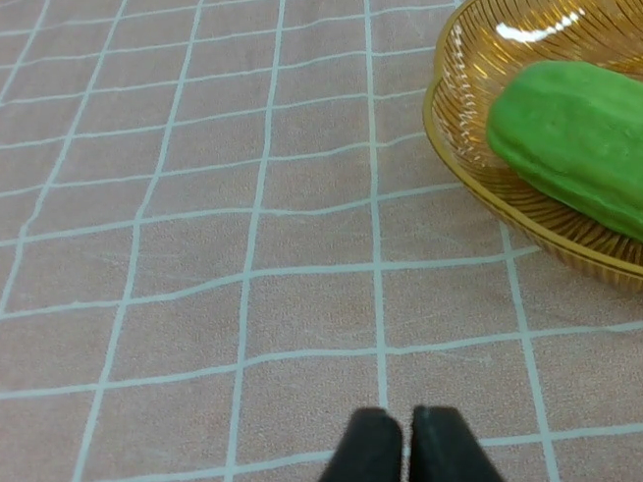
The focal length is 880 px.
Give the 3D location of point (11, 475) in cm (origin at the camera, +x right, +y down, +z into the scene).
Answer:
(-9.1, 7.0, 27.0)

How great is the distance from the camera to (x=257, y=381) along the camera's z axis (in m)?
0.28

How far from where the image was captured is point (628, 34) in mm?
371

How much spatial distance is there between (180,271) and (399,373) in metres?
0.10

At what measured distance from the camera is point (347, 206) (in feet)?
1.11

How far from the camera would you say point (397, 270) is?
0.31 m

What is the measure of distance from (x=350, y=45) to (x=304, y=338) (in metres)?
0.19

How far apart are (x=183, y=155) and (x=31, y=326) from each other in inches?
4.01

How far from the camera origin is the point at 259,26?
0.46m

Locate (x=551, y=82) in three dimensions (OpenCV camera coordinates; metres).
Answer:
(0.078, -0.054, 0.296)

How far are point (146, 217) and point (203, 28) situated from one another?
15.1cm

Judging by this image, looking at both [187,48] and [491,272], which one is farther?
[187,48]

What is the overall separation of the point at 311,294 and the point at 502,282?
0.07 m

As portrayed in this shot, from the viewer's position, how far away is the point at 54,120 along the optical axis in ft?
1.39

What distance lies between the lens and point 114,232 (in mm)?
350

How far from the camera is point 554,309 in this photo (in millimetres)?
281

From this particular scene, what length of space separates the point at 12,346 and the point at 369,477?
246 millimetres

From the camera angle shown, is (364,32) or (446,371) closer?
(446,371)

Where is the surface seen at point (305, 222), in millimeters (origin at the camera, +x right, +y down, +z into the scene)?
(-6, -7, 336)

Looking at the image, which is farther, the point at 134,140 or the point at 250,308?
the point at 134,140

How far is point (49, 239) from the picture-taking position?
1.160 feet
